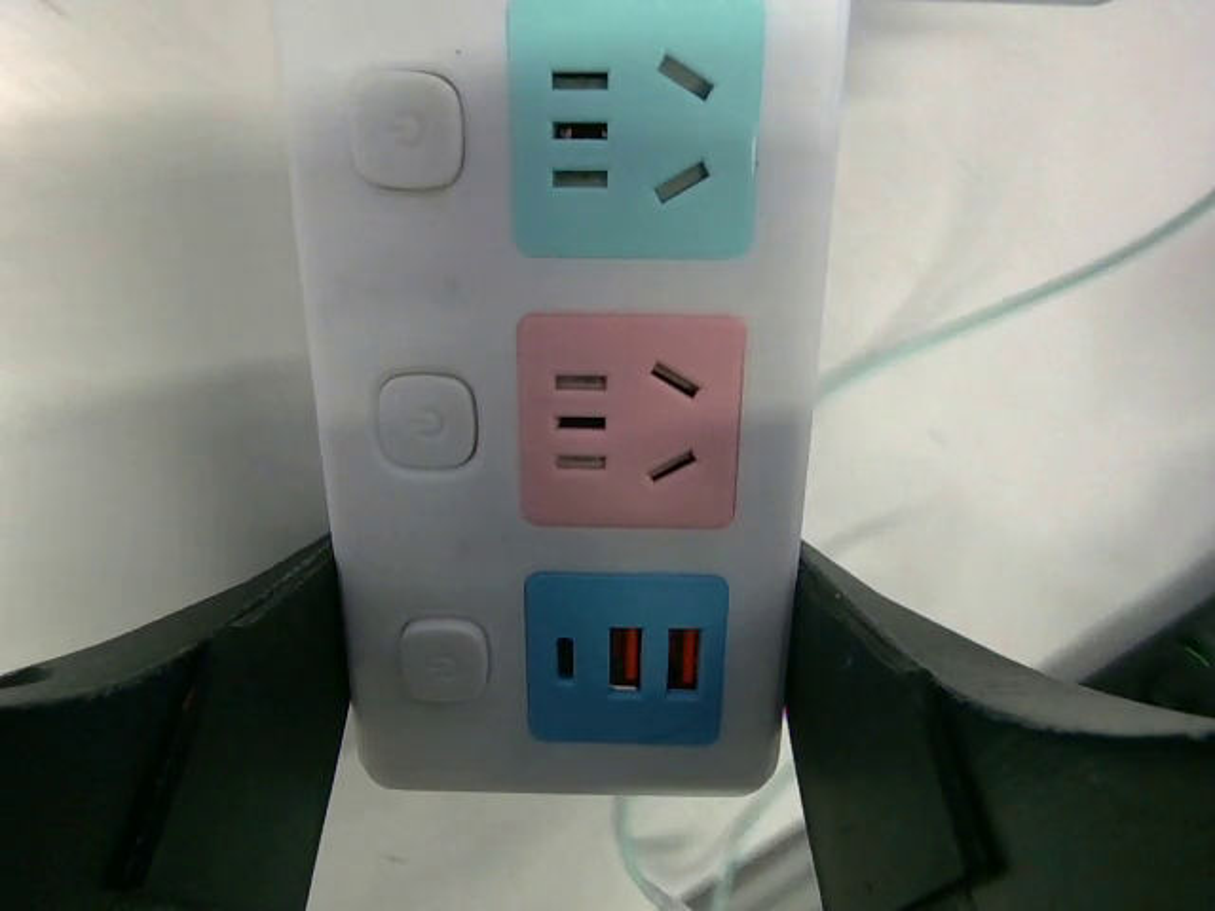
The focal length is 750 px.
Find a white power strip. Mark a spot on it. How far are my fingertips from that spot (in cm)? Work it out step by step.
Where the fingertips would meet: pixel (575, 548), depth ≈ 14.9 cm
White power strip: pixel (562, 283), depth ≈ 10.8 cm
Forward = object depth - fingertip depth = 10.8 - 14.9 = -4.1 cm
Right of the fingertips ≈ 0.0 cm
Down from the fingertips ≈ -4.3 cm
Straight-line distance = sqrt(forward^2 + right^2 + down^2) = sqrt((-4.1)^2 + 0.0^2 + (-4.3)^2) = 5.9 cm
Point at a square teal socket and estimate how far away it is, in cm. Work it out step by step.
Position in the image: (635, 93)
Opposite edges: (511, 130), (756, 130)
Apparent size = 756 - 511 = 245 px
Physical size ≈ 3.4 cm
Depth = focal length * physical size / apparent size = 750 * 3.4 / 245 = 10.4 cm
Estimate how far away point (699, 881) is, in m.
0.251
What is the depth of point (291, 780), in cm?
10.9
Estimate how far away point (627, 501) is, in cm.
11.7
